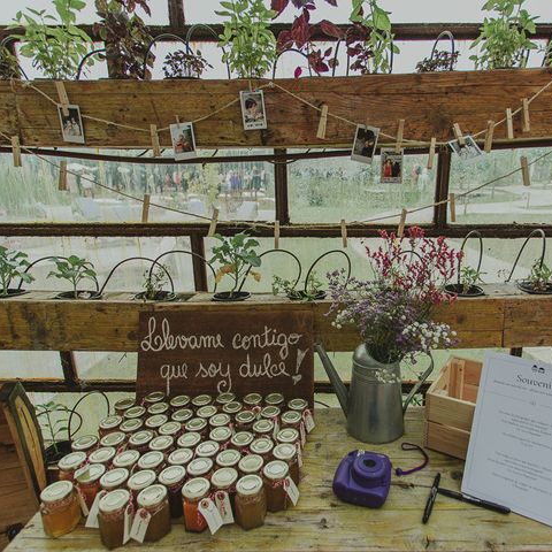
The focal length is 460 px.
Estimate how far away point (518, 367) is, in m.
0.859
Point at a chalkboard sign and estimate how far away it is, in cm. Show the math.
Position in the image: (225, 353)
Endpoints: (140, 353), (313, 353)
Span in pixels = 313 - 140 = 173 px
Physical span ≈ 39.3 cm
Distance from the camera = focal length · physical span / span in pixels = 460 · 39.3 / 173 = 104.5 cm
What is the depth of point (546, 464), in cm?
81.1
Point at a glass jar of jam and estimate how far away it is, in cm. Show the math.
Position in the image: (113, 518)
Endpoints: (109, 549), (117, 489)
Span in pixels = √((117 - 109)² + (549 - 489)²) = 61 px
Physical span ≈ 9.6 cm
Distance from the camera = focal length · physical span / span in pixels = 460 · 9.6 / 61 = 72.4 cm
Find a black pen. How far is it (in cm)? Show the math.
Position in the image: (475, 501)
Endpoints: (438, 490), (510, 512)
Span in pixels = √((510 - 438)² + (512 - 490)²) = 75 px
Physical span ≈ 13.1 cm
Distance from the camera = focal length · physical span / span in pixels = 460 · 13.1 / 75 = 80.3 cm
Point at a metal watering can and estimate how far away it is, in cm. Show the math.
Position in the image: (372, 396)
Endpoints: (320, 343), (399, 436)
Span in pixels = √((399 - 320)² + (436 - 343)²) = 122 px
Physical span ≈ 25.4 cm
Distance from the camera = focal length · physical span / span in pixels = 460 · 25.4 / 122 = 95.8 cm
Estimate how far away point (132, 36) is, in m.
1.040
